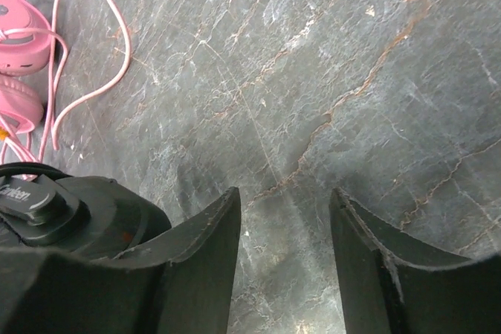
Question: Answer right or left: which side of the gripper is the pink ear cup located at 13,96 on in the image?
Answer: left

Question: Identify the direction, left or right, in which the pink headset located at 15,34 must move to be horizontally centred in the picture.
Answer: right

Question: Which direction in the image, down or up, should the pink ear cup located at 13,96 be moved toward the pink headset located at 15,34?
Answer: up

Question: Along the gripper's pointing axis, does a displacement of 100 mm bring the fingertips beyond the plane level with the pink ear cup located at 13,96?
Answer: nope

